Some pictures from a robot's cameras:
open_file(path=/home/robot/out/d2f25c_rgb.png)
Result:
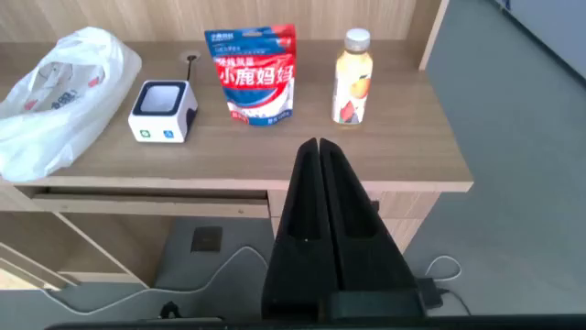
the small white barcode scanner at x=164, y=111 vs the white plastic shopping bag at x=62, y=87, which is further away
The white plastic shopping bag
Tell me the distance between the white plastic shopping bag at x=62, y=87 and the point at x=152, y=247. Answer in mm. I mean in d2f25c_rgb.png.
658 millimeters
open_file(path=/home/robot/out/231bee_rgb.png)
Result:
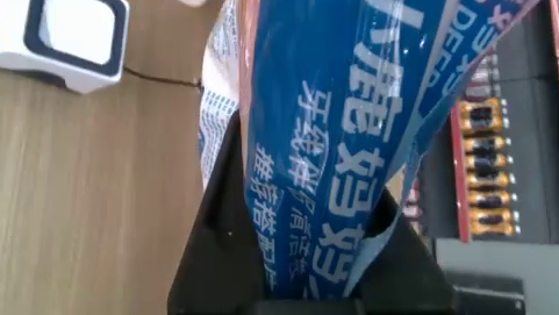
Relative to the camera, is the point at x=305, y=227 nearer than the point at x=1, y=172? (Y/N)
Y
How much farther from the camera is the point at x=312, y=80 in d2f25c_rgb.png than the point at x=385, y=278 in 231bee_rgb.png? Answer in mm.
621 millimeters
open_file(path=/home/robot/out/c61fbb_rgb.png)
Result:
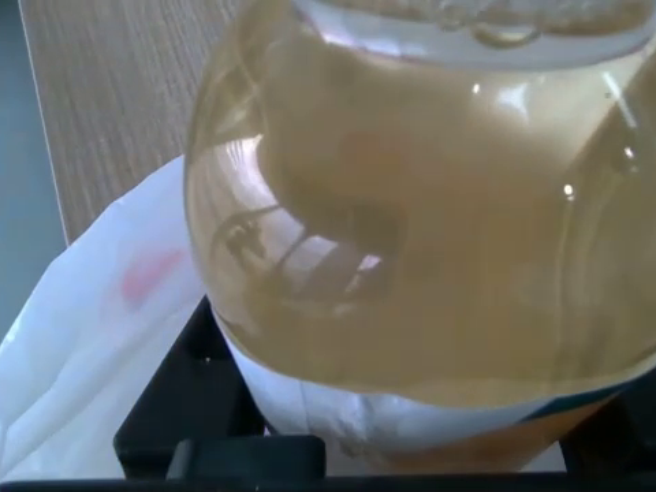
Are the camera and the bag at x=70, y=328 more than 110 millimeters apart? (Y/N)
Y
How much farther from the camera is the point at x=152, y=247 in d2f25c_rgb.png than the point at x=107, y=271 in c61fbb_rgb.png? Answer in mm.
920 millimeters
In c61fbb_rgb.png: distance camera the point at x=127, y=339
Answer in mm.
175 millimeters
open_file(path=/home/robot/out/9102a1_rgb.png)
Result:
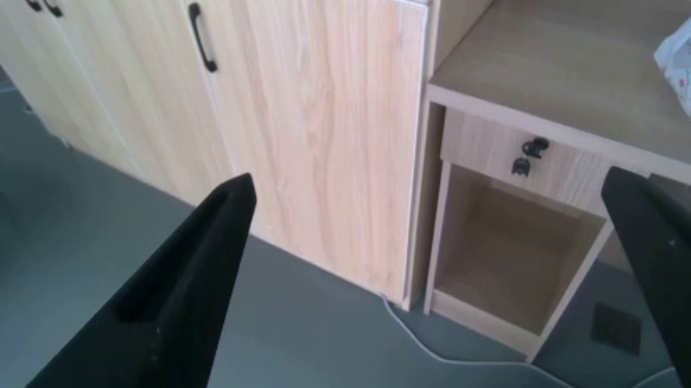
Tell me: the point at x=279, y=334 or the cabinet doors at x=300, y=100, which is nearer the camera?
The cabinet doors at x=300, y=100
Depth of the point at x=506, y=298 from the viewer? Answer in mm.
1022 millimeters
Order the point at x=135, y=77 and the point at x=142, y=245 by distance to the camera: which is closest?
The point at x=135, y=77
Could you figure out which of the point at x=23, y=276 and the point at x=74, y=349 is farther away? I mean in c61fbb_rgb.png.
The point at x=23, y=276
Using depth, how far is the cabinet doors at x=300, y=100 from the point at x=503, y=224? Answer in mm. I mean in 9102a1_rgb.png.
639 millimeters
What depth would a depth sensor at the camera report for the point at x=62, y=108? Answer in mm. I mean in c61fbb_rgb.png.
232 millimeters
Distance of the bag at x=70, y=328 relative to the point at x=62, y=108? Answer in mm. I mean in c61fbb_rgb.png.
120 millimeters
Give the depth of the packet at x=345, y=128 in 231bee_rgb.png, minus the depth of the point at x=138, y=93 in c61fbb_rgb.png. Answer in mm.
-176 millimeters
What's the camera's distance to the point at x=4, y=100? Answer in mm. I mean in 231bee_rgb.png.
321 millimeters
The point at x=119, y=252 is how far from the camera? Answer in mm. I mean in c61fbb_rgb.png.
191 millimeters
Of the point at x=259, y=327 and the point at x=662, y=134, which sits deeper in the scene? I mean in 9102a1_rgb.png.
The point at x=259, y=327
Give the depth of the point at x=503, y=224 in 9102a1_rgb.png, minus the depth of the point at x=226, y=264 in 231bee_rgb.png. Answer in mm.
1074 millimeters
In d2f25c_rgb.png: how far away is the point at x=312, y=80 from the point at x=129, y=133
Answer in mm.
408 millimeters
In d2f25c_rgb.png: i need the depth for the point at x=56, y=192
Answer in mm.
633 millimeters
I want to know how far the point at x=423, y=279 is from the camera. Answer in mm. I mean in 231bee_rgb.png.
74 millimeters
